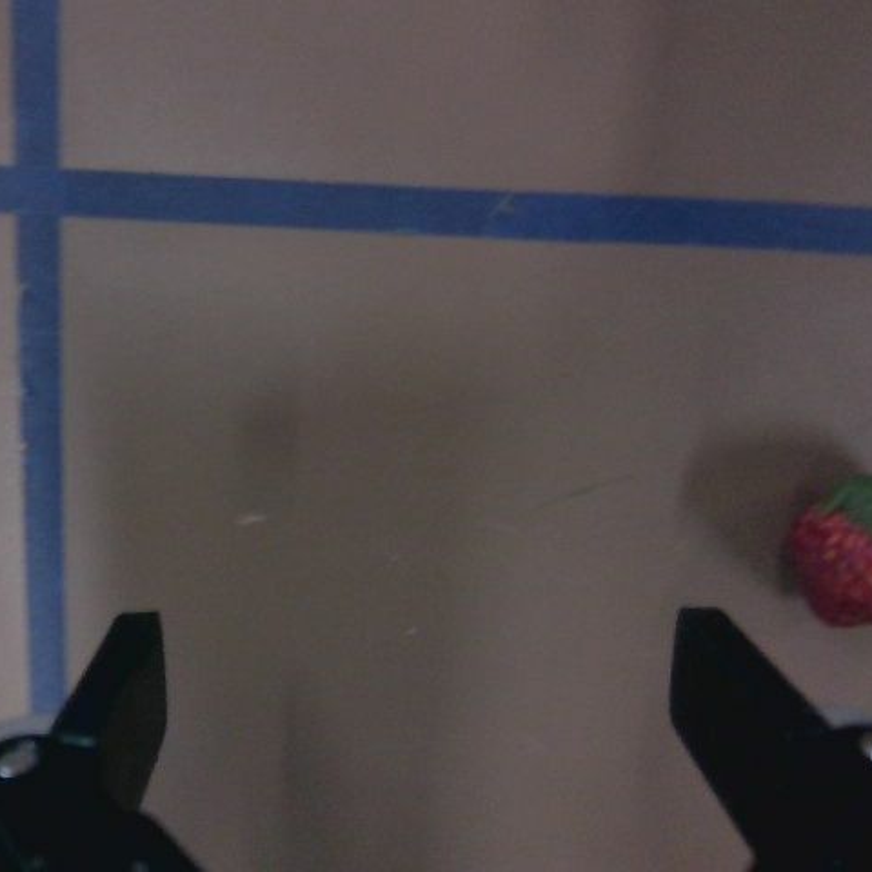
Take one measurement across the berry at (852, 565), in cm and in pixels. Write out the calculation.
Real span ≈ 3.3 cm
Opposite edges: (852, 476), (852, 625)
Apparent span = 625 − 476 = 149 px
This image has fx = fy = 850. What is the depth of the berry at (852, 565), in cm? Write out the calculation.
Depth = focal length × real span ÷ apparent span = 850 × 3.3 ÷ 149 = 18.8 cm
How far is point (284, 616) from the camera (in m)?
0.212
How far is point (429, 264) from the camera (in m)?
0.184
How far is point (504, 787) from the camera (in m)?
0.227
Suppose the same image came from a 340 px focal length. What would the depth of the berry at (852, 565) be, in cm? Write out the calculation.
Depth = focal length × real span ÷ apparent span = 340 × 3.3 ÷ 149 = 7.5 cm
